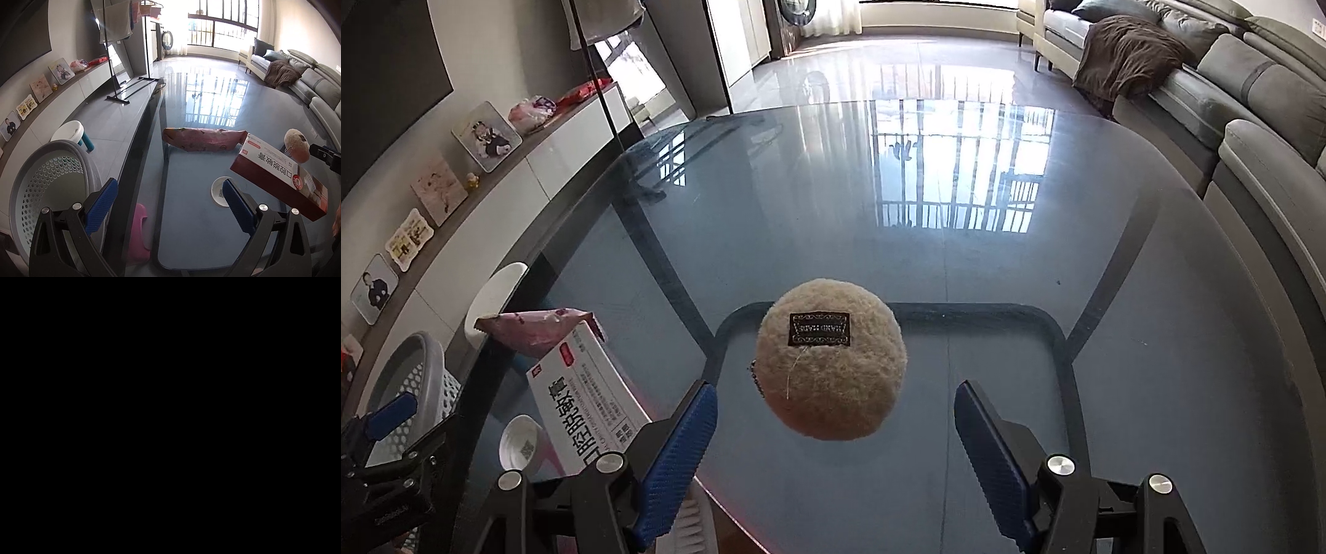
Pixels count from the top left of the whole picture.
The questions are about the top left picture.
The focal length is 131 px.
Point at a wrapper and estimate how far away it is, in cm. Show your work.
Pixel: (202, 141)
Edges: (204, 151), (204, 128)
Apparent size = 151 - 128 = 23 px
Actual size ~ 3.3 cm
Depth = focal length * actual size / apparent size = 131 * 3.3 / 23 = 18.8 cm
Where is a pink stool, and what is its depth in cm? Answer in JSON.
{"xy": [139, 230], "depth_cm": 12.5}
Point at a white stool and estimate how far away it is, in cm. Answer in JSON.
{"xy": [68, 133], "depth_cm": 59.4}
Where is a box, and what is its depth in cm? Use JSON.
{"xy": [277, 173], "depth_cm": 12.4}
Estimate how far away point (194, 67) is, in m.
2.06
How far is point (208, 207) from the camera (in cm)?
13.9
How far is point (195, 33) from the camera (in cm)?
241.4
